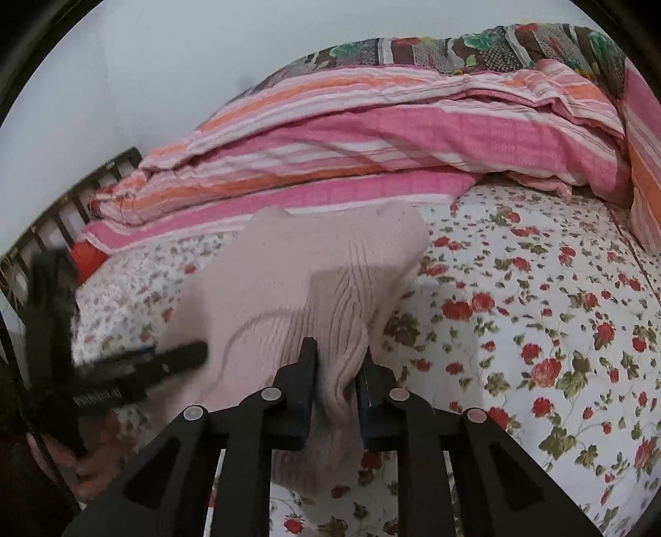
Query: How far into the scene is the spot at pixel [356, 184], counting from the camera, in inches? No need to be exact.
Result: 15 inches
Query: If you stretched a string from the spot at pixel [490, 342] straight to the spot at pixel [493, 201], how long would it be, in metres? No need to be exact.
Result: 0.24 metres
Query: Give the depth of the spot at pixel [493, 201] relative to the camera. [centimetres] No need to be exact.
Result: 29 centimetres
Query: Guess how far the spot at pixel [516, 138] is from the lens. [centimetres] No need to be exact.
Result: 24 centimetres
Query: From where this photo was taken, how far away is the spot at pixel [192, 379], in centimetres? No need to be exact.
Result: 15 centimetres
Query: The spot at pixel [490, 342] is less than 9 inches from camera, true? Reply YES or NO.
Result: YES
